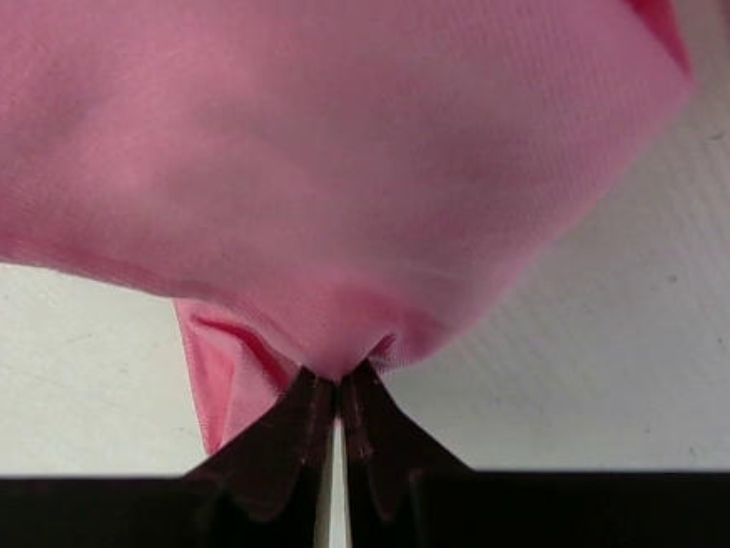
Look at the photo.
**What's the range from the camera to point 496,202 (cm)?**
It's 11.7 cm away.

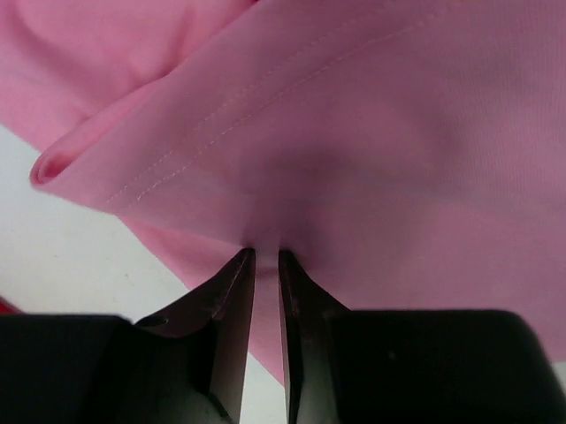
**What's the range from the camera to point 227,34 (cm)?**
It's 9.4 cm away.

